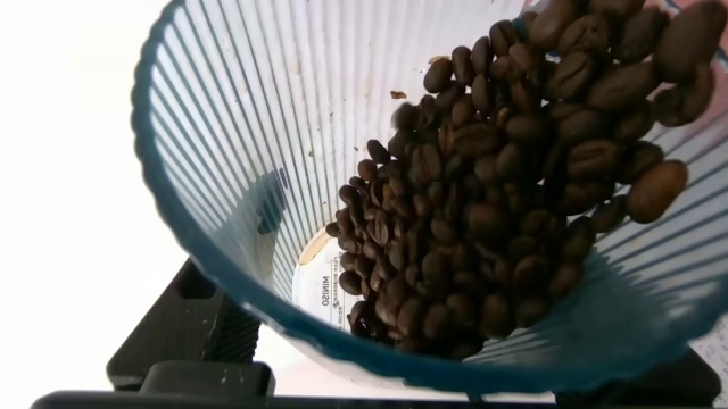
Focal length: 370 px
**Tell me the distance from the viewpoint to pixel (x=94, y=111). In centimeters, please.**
Roughly 34.3 centimeters from the viewpoint.

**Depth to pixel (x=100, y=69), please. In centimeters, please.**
Approximately 34.5 centimeters.

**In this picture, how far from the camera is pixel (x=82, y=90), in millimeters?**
Maybe 343 millimeters.

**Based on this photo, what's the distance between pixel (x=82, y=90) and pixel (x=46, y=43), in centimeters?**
About 5.5 centimeters.

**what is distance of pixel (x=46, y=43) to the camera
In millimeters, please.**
About 343 millimeters.

